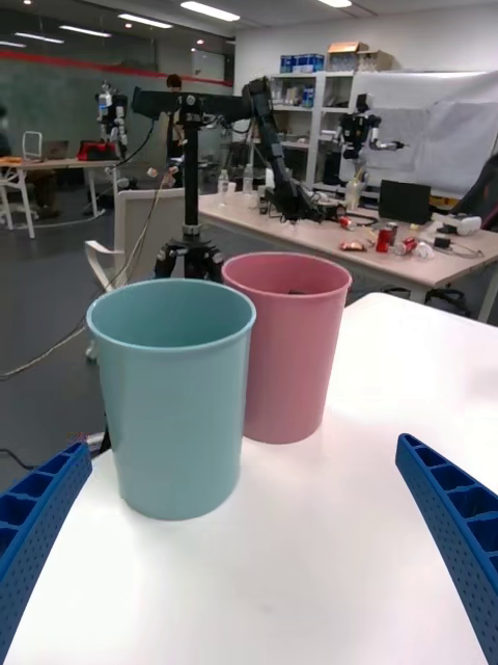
What's the light blue bin at 176,395's width? Approximately 14.2 centimetres.
Longest side of the light blue bin at 176,395 — how long? It's about 26.8 centimetres long.
Compute the depth of the pink bin at 289,353 in camera coordinates. The pink bin at 289,353 sits about 48.6 centimetres away.
